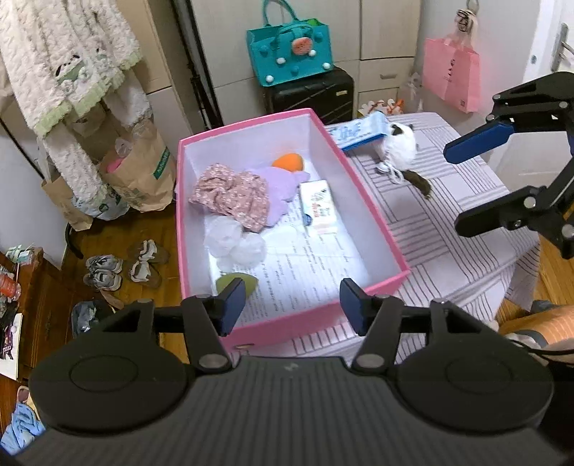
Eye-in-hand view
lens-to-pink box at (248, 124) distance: 373 millimeters
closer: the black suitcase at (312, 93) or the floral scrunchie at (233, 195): the floral scrunchie
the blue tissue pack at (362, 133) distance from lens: 418 millimeters
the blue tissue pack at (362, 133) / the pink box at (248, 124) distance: 188 millimeters
